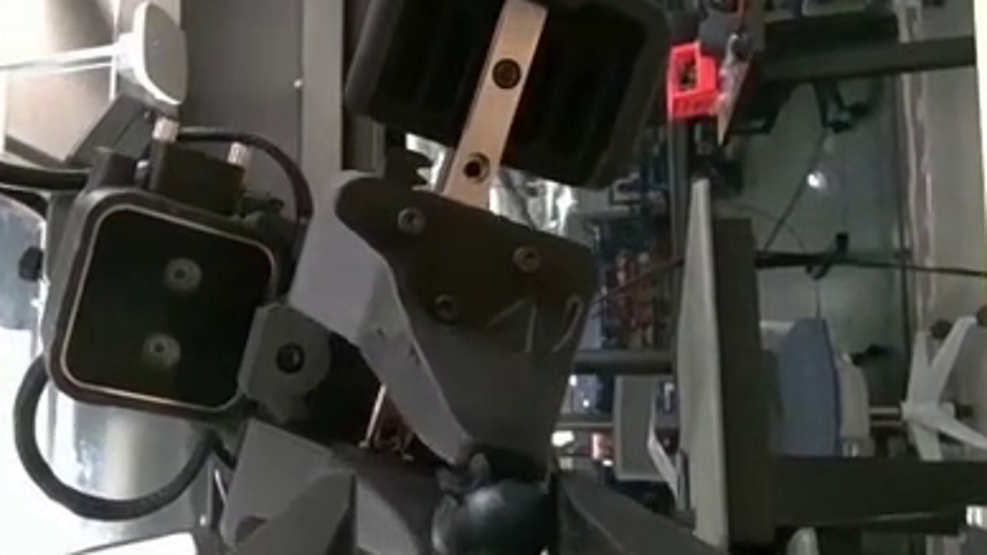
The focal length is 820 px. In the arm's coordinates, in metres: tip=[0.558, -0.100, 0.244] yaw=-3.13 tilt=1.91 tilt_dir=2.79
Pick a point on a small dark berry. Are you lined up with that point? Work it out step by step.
Small dark berry: at (496, 518)
Where the gripper would land, going straight down: (464, 502)
Error right in the picture ≈ -0.007 m (measured in the arm's xy plane; from this camera angle, the point appears right of the landing spot)
Error up in the picture ≈ 0.000 m
Picture right, in the arm's axes = (cos(yaw), sin(yaw)) = (cos(-3.13), sin(-3.13)) = (-1.000, -0.012)
Picture up, in the arm's axes = (-sin(yaw), cos(yaw)) = (0.012, -1.000)
Move = error right * picture right + error up * picture up = -0.007 * (-1.000, -0.012) + 0.000 * (0.012, -1.000) = (0.007, 0.000) m
New position = tip + move = (0.558, -0.100) + (0.007, 0.000) = (0.565, -0.100) m
Distance to move = sqrt(0.007^2 + 0.000^2) = 0.007 m
Lined up (within 0.02 m)? 0.007 < 0.02, so yes
